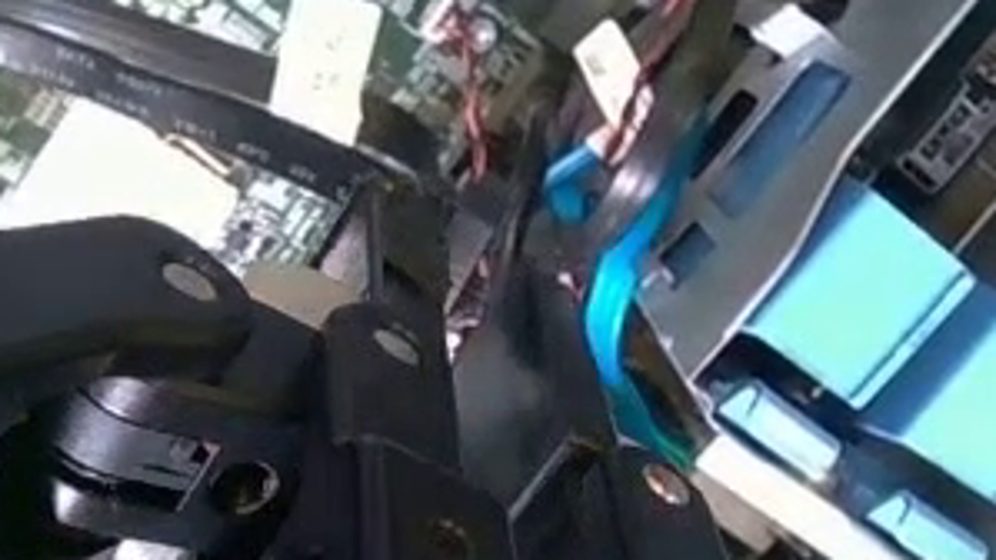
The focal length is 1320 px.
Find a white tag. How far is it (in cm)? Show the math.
Location: (331, 31)
Opposite edges: (278, 54), (366, 72)
Size in pixels = sqrt((366 - 278)^2 + (72 - 54)^2) = 90 px
Real size ≈ 1.3 cm
Depth = focal length * real size / size in pixels = 1320 * 1.3 / 90 = 19.1 cm
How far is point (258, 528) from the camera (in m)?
0.110
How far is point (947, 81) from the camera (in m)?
0.192
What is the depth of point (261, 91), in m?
0.182
